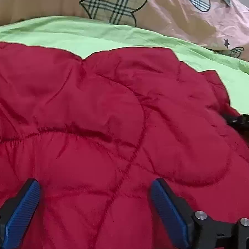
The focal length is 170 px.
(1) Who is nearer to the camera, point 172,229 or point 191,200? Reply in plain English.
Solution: Pretty sure it's point 172,229.
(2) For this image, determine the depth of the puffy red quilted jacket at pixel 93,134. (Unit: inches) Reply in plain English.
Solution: Close to 5.6 inches.
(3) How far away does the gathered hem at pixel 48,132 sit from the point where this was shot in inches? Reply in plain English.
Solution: Roughly 5.4 inches.
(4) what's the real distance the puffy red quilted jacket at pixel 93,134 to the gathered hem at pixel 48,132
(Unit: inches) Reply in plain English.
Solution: About 1.5 inches.
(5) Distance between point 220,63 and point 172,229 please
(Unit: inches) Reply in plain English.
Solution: Close to 33.6 inches.
